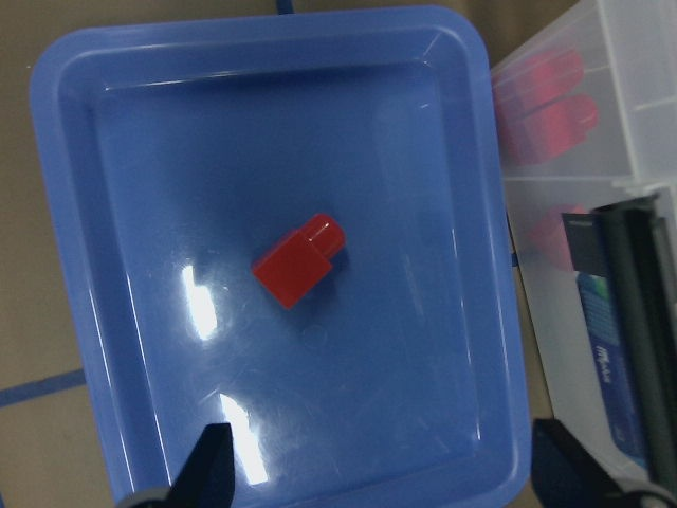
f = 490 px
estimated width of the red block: 32 mm
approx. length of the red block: 58 mm
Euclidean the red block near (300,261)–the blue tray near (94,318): 113 mm
